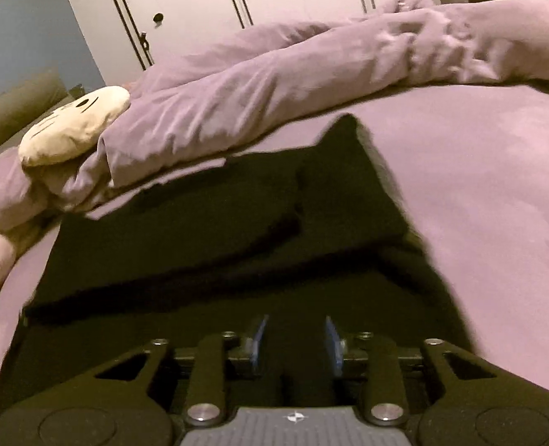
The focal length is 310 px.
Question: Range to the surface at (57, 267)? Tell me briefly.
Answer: Around 0.367 meters.

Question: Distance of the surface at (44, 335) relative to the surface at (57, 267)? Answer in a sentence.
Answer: It comes to 0.108 meters.

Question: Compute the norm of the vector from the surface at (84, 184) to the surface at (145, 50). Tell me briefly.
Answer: Best guess: 1.809 meters.

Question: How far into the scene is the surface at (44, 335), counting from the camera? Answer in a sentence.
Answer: I'd say 0.294 meters.

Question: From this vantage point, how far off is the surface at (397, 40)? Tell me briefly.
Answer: Depth: 0.485 meters.

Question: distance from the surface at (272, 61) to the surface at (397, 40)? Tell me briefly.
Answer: Around 0.242 meters, point to point.

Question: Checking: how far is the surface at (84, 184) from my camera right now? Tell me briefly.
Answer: 0.586 meters from the camera.

